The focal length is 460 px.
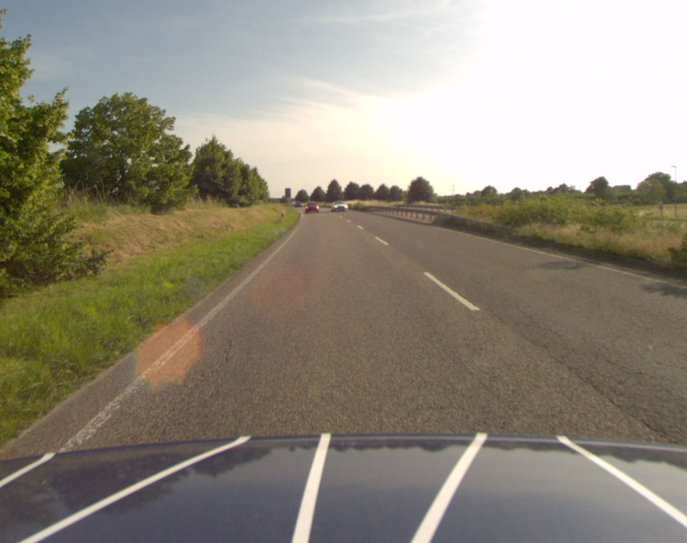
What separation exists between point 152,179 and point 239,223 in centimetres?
587

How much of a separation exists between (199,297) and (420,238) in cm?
1207

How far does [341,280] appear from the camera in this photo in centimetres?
977

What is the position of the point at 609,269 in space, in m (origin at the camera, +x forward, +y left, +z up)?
(10.11, -5.63, 0.08)

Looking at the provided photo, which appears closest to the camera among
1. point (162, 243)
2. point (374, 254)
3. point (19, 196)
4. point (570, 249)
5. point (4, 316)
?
point (4, 316)

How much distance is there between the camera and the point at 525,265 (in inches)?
428

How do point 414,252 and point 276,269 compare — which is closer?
point 276,269

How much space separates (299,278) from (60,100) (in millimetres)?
6239

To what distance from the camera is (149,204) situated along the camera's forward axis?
62.2 feet

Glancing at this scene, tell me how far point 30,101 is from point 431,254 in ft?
35.4

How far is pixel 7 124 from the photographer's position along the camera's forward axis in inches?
309

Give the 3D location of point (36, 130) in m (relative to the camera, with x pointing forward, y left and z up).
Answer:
(8.84, 6.26, 2.84)

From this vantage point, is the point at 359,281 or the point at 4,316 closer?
the point at 4,316

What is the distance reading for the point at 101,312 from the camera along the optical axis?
6.45m

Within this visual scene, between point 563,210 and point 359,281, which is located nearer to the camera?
point 359,281

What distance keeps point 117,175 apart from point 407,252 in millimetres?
15471

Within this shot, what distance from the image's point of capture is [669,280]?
27.9 feet

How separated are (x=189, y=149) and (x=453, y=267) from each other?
15086 millimetres

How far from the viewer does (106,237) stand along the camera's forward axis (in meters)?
13.0

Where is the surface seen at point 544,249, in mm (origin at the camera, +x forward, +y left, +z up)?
(13257, -5642, 669)

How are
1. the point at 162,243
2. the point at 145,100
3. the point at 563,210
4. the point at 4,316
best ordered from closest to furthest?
the point at 4,316 < the point at 162,243 < the point at 563,210 < the point at 145,100

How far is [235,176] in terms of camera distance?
3453cm

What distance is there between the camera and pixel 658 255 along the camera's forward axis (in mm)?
9281
